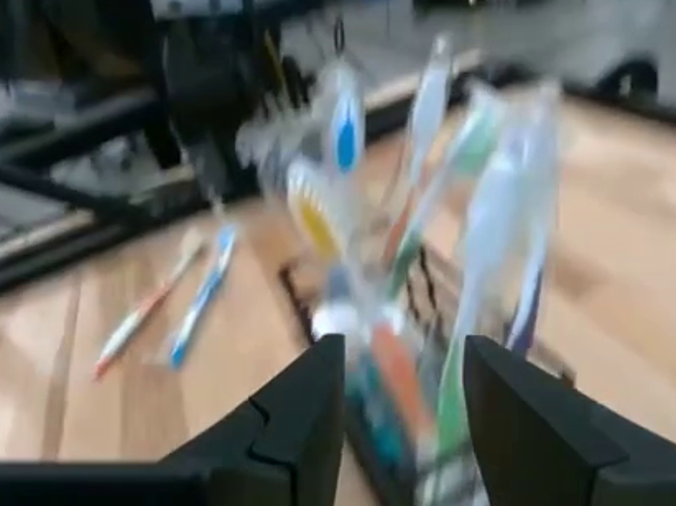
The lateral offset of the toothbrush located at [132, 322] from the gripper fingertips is 20.2 centimeters left.
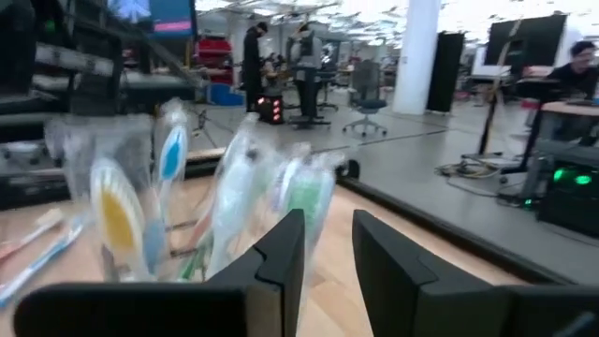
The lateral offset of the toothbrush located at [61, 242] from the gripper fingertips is 30.6 centimeters left.
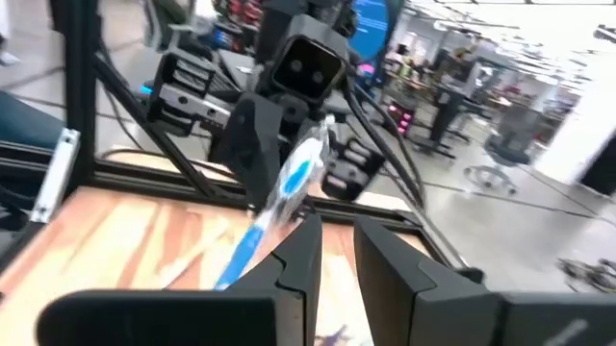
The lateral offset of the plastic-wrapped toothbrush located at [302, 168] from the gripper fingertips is 1.3 centimeters left.
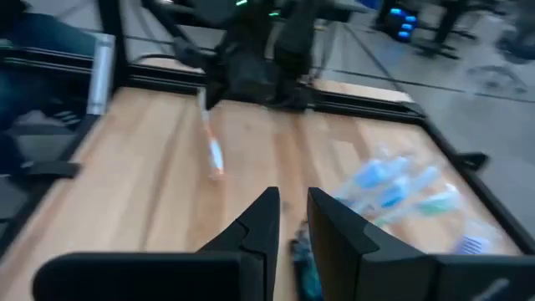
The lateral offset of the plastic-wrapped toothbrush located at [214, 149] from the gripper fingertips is 10.5 centimeters left.
